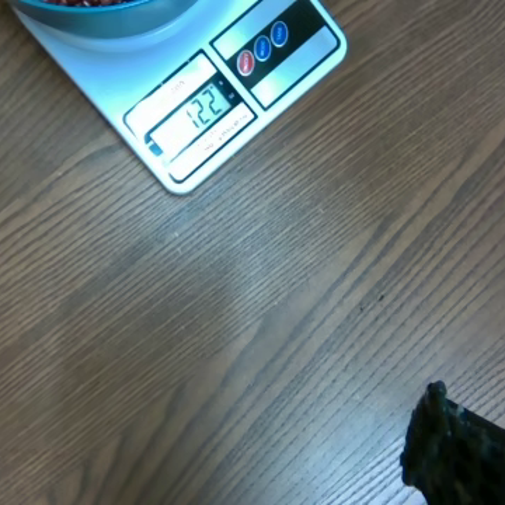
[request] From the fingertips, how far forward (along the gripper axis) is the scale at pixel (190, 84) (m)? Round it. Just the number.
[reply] 0.23
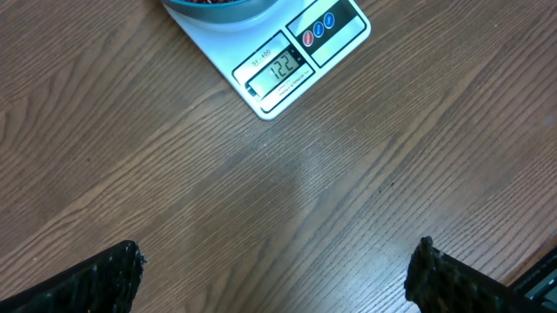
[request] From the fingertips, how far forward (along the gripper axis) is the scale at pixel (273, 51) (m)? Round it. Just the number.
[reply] 0.23
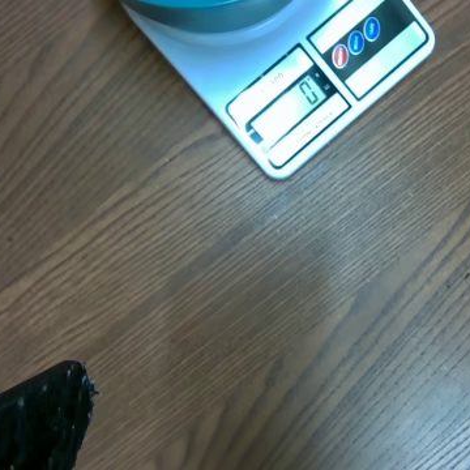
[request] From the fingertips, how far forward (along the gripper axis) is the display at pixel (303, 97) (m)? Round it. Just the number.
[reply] 0.23
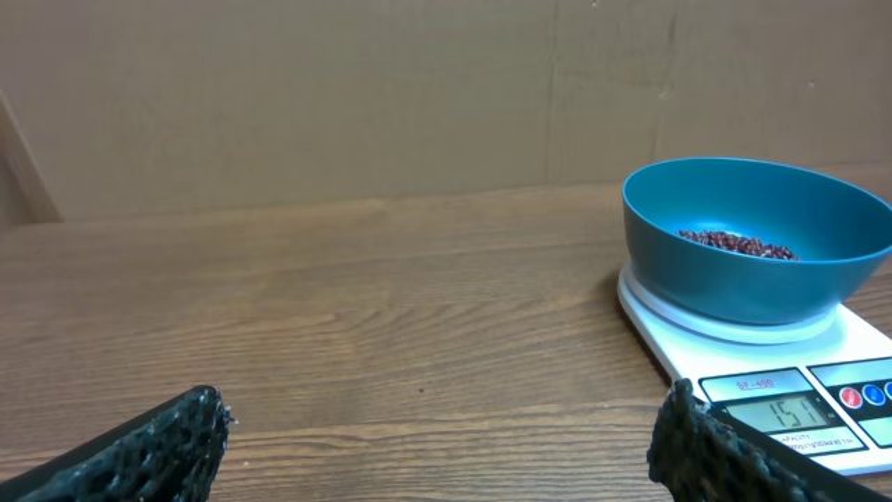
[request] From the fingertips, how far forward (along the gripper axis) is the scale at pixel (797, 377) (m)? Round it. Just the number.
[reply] 0.15
